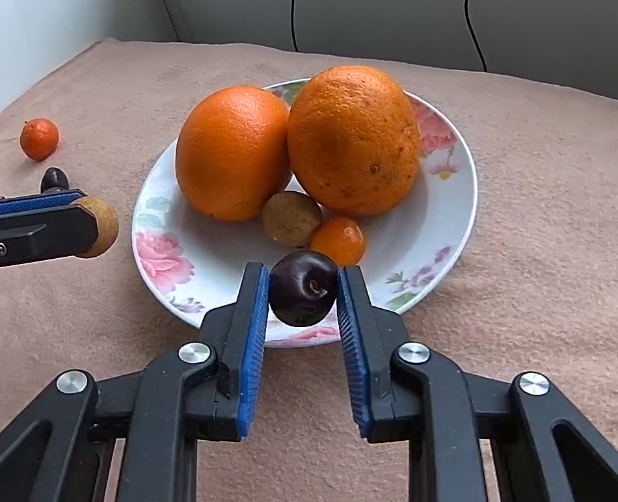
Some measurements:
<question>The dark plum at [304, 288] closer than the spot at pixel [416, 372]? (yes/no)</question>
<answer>No.</answer>
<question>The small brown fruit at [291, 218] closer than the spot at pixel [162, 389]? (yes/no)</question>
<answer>No.</answer>
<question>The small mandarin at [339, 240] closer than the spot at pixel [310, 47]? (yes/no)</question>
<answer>Yes.</answer>
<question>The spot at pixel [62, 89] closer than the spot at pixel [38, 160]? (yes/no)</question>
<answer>No.</answer>
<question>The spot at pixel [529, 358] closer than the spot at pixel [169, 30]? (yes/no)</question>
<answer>Yes.</answer>
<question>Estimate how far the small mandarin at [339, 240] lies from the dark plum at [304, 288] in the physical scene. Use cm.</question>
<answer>6.4</answer>
